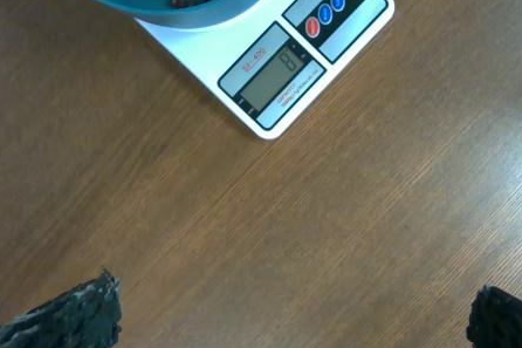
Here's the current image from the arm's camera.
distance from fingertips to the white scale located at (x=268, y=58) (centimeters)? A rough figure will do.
23 centimeters

